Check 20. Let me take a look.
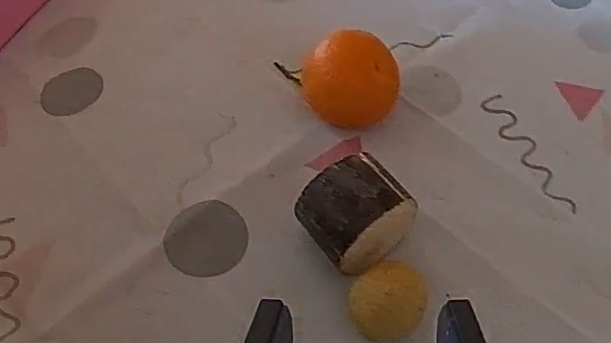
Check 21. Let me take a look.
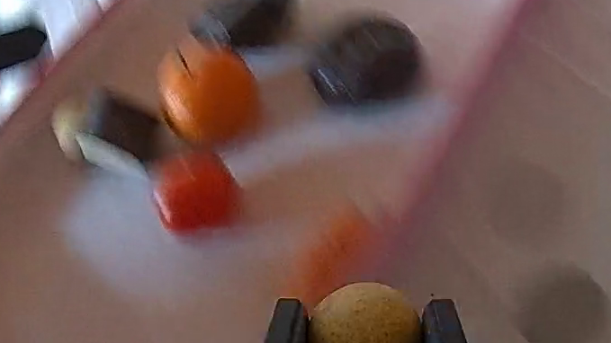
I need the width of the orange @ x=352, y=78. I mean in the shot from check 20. About 4.0 centimeters across.
